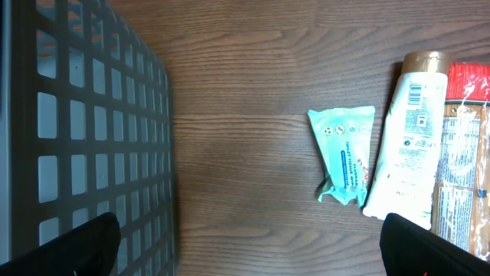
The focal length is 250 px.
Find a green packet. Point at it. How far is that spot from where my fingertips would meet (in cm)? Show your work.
Where the fingertips would meet: pixel (243, 227), depth: about 9.5 cm
Green packet: pixel (341, 125), depth: about 31.5 cm
Ahead = object depth - fingertip depth = 31.5 - 9.5 = 22.0 cm
Right of the fingertips: about 12.2 cm
Down from the fingertips: about -5.1 cm
Distance = sqrt(ahead^2 + right^2 + down^2) = sqrt(22.0^2 + 12.2^2 + (-5.1)^2) = 25.7 cm
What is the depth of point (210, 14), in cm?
37.6
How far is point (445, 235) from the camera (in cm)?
29.1
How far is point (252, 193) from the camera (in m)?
0.359
